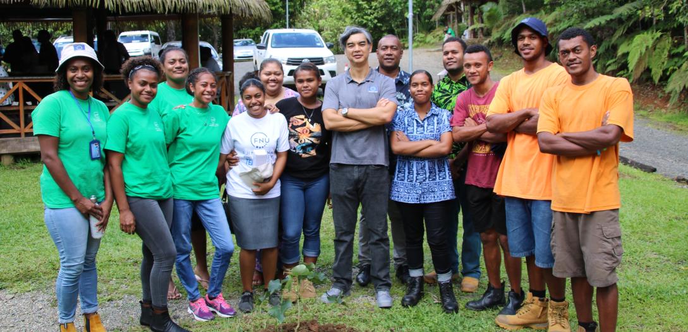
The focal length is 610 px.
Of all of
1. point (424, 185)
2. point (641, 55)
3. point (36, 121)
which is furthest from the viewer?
point (641, 55)

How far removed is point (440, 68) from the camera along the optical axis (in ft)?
79.3

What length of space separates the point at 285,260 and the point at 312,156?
942mm

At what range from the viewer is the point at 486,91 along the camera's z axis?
188 inches

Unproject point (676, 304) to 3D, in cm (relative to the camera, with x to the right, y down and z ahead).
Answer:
(262, 109, 477)

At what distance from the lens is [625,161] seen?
1101cm

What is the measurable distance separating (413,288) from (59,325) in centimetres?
271

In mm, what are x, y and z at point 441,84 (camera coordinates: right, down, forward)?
(843, -699, 5230)

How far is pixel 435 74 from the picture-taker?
21734 millimetres

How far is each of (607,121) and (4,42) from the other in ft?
115

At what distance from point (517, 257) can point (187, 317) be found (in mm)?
2549

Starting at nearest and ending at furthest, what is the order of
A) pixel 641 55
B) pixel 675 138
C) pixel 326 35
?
1. pixel 675 138
2. pixel 641 55
3. pixel 326 35

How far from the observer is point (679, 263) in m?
5.75

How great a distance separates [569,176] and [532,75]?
856 millimetres

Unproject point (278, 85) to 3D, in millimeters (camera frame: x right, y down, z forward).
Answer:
(-555, -687, 5184)

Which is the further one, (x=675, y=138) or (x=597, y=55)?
(x=597, y=55)

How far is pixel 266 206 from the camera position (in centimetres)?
483

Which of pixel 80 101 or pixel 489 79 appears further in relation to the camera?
pixel 489 79

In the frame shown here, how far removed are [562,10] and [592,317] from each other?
1781 centimetres

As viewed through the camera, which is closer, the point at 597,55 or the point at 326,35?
the point at 597,55

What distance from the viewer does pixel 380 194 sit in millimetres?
4879

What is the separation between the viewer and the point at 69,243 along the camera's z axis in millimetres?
3857

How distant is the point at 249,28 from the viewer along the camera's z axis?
1414 inches
